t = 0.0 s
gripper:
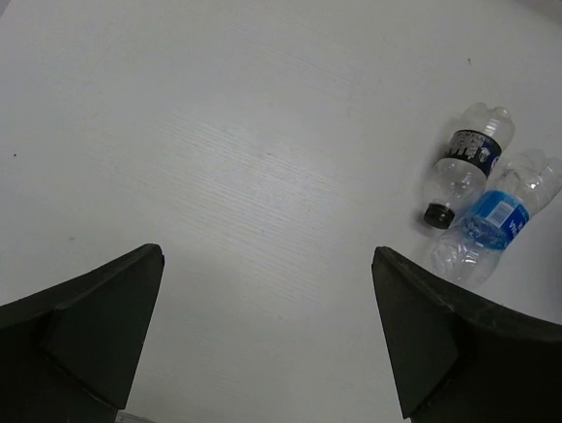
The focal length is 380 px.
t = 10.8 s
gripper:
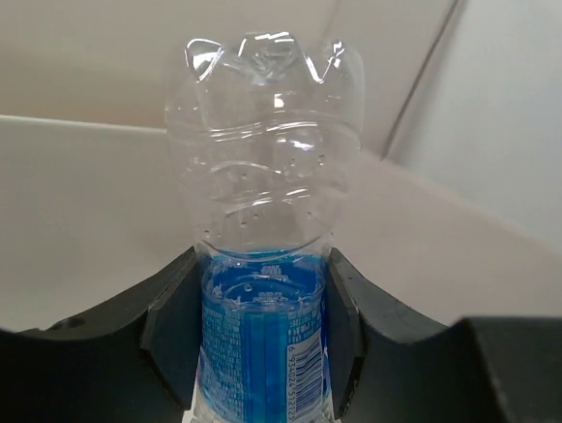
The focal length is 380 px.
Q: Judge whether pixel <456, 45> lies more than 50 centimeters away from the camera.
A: Yes.
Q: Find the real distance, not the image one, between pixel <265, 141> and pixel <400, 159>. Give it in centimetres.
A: Approx. 109.3 centimeters.
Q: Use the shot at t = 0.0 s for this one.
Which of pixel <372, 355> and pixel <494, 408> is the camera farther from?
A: Pixel <372, 355>.
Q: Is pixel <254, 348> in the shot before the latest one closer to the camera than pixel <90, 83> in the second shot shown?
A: Yes.
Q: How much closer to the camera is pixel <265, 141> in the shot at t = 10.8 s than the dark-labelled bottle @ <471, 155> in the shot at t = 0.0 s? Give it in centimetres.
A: 23.7 centimeters.
